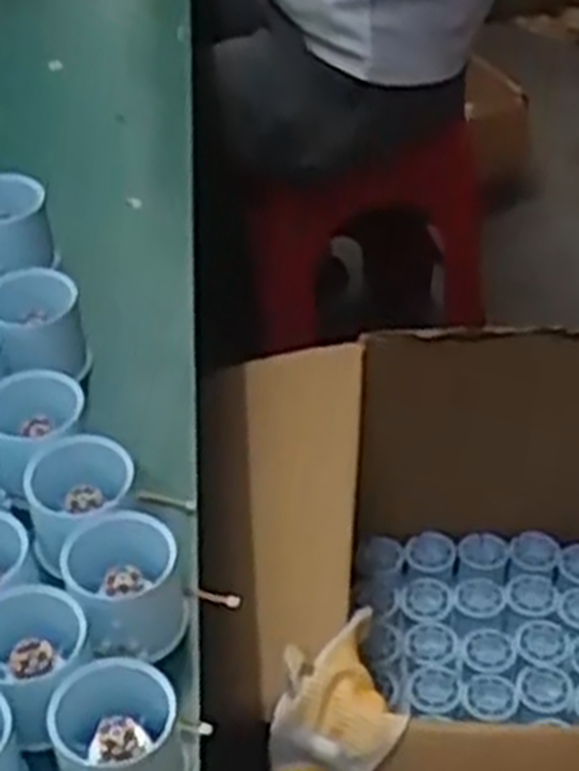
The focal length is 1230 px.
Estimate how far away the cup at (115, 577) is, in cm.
57.1
